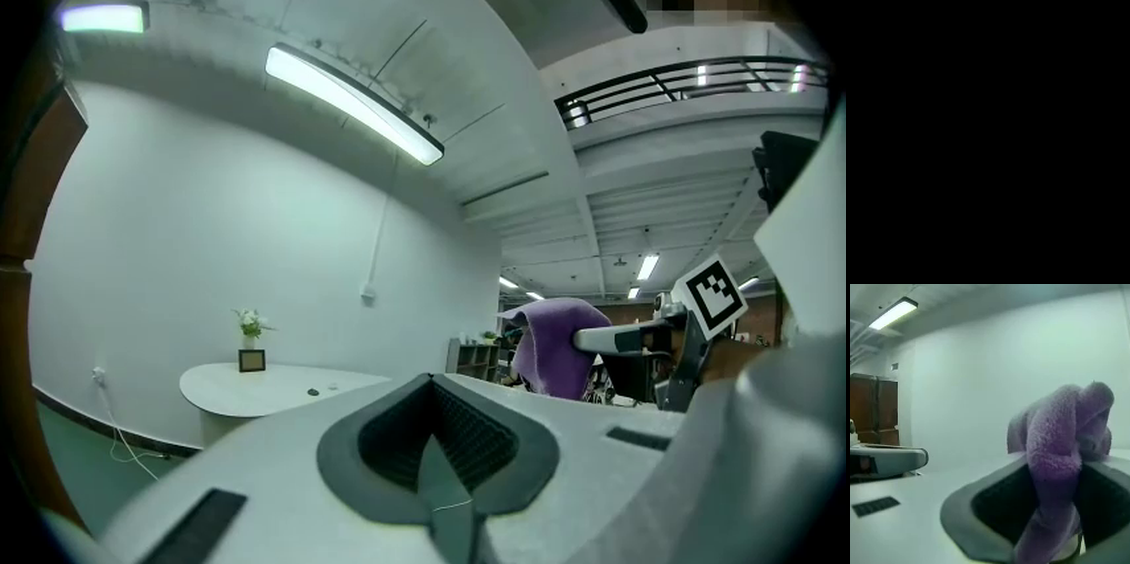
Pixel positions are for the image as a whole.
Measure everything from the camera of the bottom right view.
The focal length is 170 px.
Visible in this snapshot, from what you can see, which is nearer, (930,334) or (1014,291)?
(1014,291)

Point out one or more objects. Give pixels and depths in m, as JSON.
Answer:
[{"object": "purple cloth", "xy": [1061, 421], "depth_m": 0.087}]

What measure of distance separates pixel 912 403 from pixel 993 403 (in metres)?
1.61

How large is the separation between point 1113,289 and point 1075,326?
0.54 meters

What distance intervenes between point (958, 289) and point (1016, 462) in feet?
8.15

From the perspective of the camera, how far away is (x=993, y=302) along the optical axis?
1.69 metres

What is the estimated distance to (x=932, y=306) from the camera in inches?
92.34

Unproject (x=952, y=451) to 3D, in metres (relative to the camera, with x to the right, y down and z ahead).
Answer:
(-0.472, 0.346, 2.326)

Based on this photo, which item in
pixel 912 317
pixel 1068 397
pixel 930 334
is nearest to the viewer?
pixel 1068 397

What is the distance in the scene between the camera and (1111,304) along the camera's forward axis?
93.7 centimetres

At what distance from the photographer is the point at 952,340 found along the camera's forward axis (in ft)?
7.00

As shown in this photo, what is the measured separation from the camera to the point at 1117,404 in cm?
109.8

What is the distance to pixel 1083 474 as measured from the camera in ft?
0.28

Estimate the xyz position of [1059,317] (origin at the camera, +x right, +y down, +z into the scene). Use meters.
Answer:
(0.596, -0.981, 1.261)

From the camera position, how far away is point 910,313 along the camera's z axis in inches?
101.58

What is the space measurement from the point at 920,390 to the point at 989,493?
2.81 meters

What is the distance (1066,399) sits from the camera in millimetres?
91

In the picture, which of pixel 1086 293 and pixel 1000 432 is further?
pixel 1000 432
